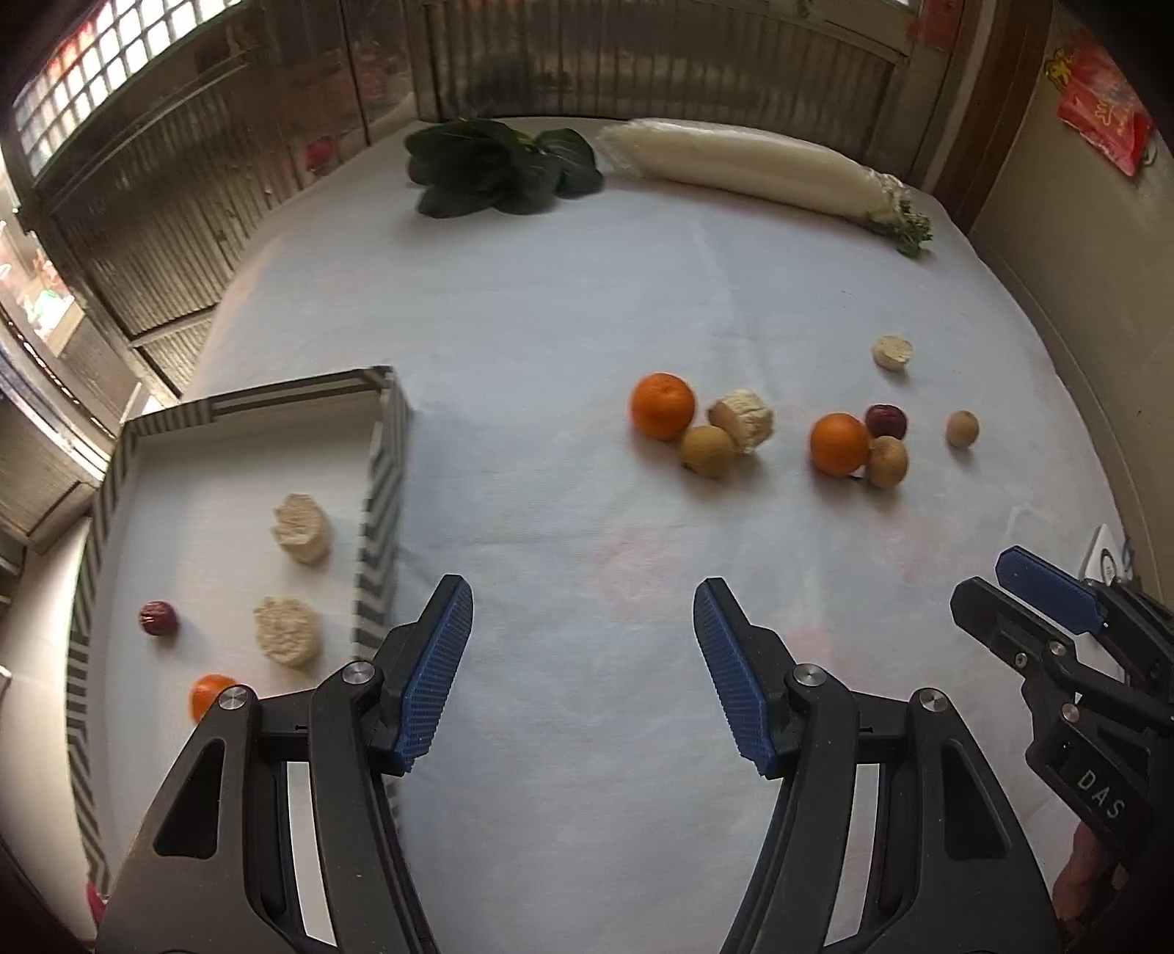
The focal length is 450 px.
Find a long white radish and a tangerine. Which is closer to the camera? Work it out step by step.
Long white radish: at (760, 164), depth ≈ 30.8 cm
Tangerine: at (662, 405), depth ≈ 20.2 cm
Comparison: 20.2 < 30.8
Closer to the camera: tangerine
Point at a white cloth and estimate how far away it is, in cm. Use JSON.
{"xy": [585, 806], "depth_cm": 14.3}
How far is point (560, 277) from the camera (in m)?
0.28
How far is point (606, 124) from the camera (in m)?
0.42
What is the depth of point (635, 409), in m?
0.21
